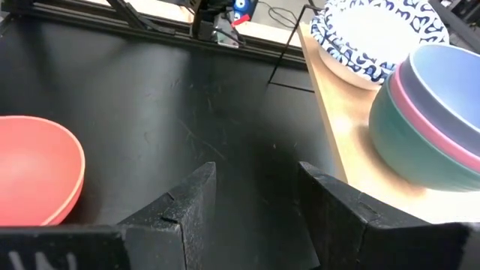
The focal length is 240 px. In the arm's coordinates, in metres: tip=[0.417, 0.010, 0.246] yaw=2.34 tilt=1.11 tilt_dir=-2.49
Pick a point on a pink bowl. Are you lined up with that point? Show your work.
Pink bowl: pixel (457, 153)
Spot straight below the gripper: below the image
Error right in the image ≈ 0.162 m
Error up in the image ≈ 0.051 m
Image right, in the arm's axes = (cos(yaw), sin(yaw)) = (cos(2.34), sin(2.34)) = (-0.696, 0.718)
Image up, in the arm's axes = (-sin(yaw), cos(yaw)) = (-0.718, -0.696)
Move = error right × image right + error up × image up = 0.162 × (-0.696, 0.718) + 0.051 × (-0.718, -0.696) = (-0.149, 0.081) m
Goal = tip + move = (0.417, 0.010) + (-0.149, 0.081) = (0.268, 0.091) m
Length of the move = √((-0.149)² + 0.081²) = 0.170 m
Lined up (within 0.02 m)? 0.170 ≥ 0.02, so no
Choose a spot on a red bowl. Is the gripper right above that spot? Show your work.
Red bowl: pixel (42, 157)
Spot straight below the gripper: below the image
Error right in the image ≈ -0.231 m
Error up in the image ≈ 0.138 m
Image right, in the arm's axes = (cos(yaw), sin(yaw)) = (cos(2.34), sin(2.34)) = (-0.696, 0.718)
Image up, in the arm's axes = (-sin(yaw), cos(yaw)) = (-0.718, -0.696)
Move = error right × image right + error up × image up = -0.231 × (-0.696, 0.718) + 0.138 × (-0.718, -0.696) = (0.062, -0.262) m
Goal = tip + move = (0.417, 0.010) + (0.062, -0.262) = (0.479, -0.252) m
Length of the move = √(0.062² + (-0.262)²) = 0.269 m
Lined up (within 0.02 m)? 0.269 ≥ 0.02, so no
